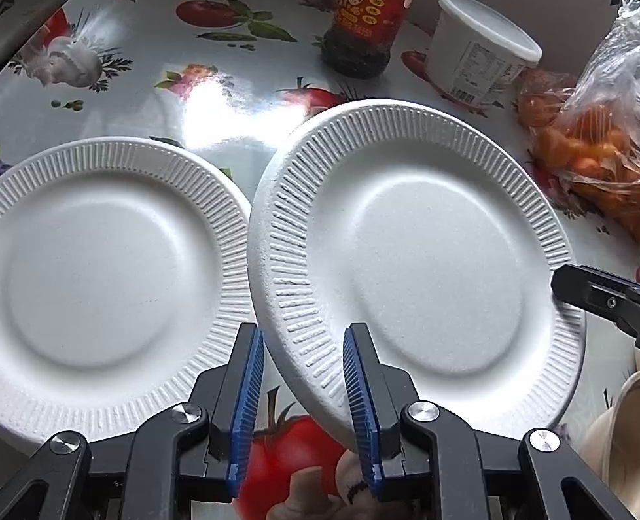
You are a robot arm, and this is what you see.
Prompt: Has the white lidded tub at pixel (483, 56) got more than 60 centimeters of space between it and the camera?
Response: no

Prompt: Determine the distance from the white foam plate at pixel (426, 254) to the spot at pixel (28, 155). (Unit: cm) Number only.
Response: 24.5

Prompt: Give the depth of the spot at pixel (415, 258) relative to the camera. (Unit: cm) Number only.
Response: 17.0

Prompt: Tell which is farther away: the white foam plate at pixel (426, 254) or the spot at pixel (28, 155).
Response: spot at pixel (28, 155)

